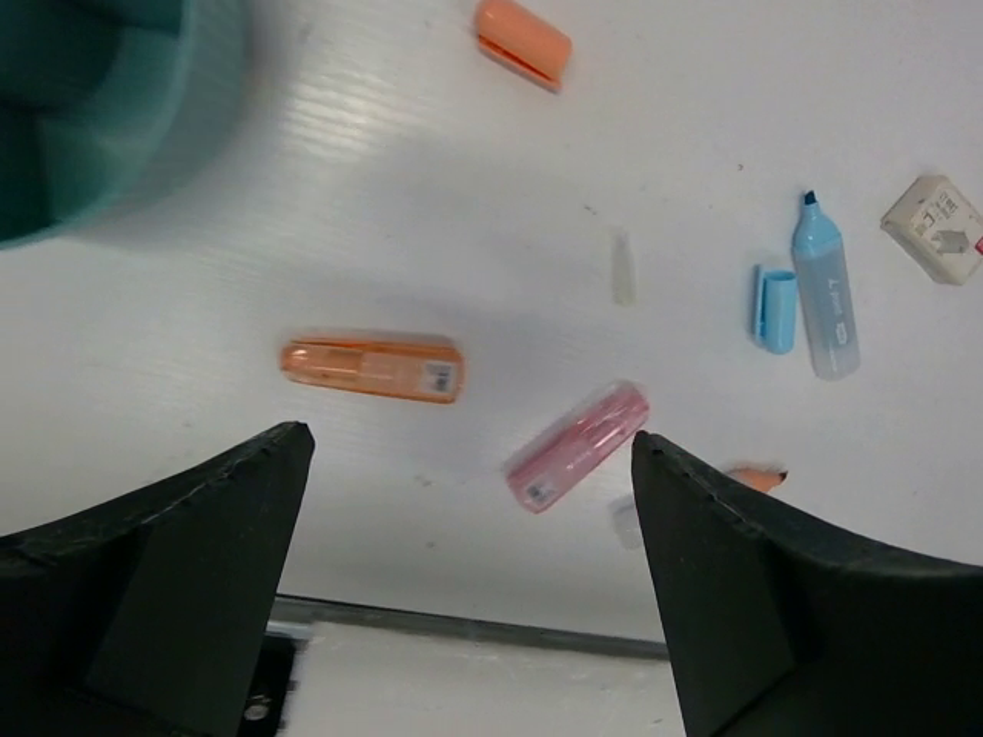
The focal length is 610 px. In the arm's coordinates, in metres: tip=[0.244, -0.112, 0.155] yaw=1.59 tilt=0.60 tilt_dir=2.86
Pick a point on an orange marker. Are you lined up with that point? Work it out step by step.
Orange marker: pixel (404, 367)
Going straight down, the gripper lands at: (419, 315)
Error right in the picture ≈ -0.008 m
Error up in the picture ≈ -0.023 m
Picture right, in the arm's axes = (cos(yaw), sin(yaw)) = (cos(1.59), sin(1.59)) = (-0.019, 1.000)
Picture up, in the arm's axes = (-sin(yaw), cos(yaw)) = (-1.000, -0.019)
Move = error right × picture right + error up × picture up = -0.008 × (-0.019, 1.000) + (-0.023) × (-1.000, -0.019) = (0.023, -0.008) m
Target = tip + move = (0.244, -0.112) + (0.023, -0.008) = (0.267, -0.120) m
Distance to move = √(0.023² + (-0.008)²) = 0.024 m
Lined up (within 0.02 m)? 0.024 ≥ 0.02, so no
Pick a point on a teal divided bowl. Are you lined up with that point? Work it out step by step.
Teal divided bowl: pixel (120, 91)
Going straight down, the gripper lands at: (419, 315)
Error right in the picture ≈ -0.108 m
Error up in the picture ≈ 0.093 m
Picture right, in the arm's axes = (cos(yaw), sin(yaw)) = (cos(1.59), sin(1.59)) = (-0.019, 1.000)
Picture up, in the arm's axes = (-sin(yaw), cos(yaw)) = (-1.000, -0.019)
Move = error right × picture right + error up × picture up = -0.108 × (-0.019, 1.000) + 0.093 × (-1.000, -0.019) = (-0.091, -0.110) m
Target = tip + move = (0.244, -0.112) + (-0.091, -0.110) = (0.153, -0.222) m
Distance to move = √((-0.091)² + (-0.110)²) = 0.143 m
Lined up (within 0.02 m)? 0.143 ≥ 0.02, so no
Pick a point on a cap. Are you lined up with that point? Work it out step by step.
Cap: pixel (776, 287)
Going straight down, the gripper lands at: (419, 315)
Error right in the picture ≈ 0.176 m
Error up in the picture ≈ 0.011 m
Picture right, in the arm's axes = (cos(yaw), sin(yaw)) = (cos(1.59), sin(1.59)) = (-0.019, 1.000)
Picture up, in the arm's axes = (-sin(yaw), cos(yaw)) = (-1.000, -0.019)
Move = error right × picture right + error up × picture up = 0.176 × (-0.019, 1.000) + 0.011 × (-1.000, -0.019) = (-0.014, 0.176) m
Target = tip + move = (0.244, -0.112) + (-0.014, 0.176) = (0.230, 0.064) m
Distance to move = √((-0.014)² + 0.176²) = 0.177 m
Lined up (within 0.02 m)? 0.177 ≥ 0.02, so no
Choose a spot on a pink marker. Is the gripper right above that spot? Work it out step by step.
Pink marker: pixel (592, 430)
Going straight down, the gripper lands at: (419, 315)
Error right in the picture ≈ 0.087 m
Error up in the picture ≈ -0.064 m
Picture right, in the arm's axes = (cos(yaw), sin(yaw)) = (cos(1.59), sin(1.59)) = (-0.019, 1.000)
Picture up, in the arm's axes = (-sin(yaw), cos(yaw)) = (-1.000, -0.019)
Move = error right × picture right + error up × picture up = 0.087 × (-0.019, 1.000) + (-0.064) × (-1.000, -0.019) = (0.062, 0.088) m
Target = tip + move = (0.244, -0.112) + (0.062, 0.088) = (0.306, -0.024) m
Distance to move = √(0.062² + 0.088²) = 0.108 m
Lined up (within 0.02 m)? 0.108 ≥ 0.02, so no
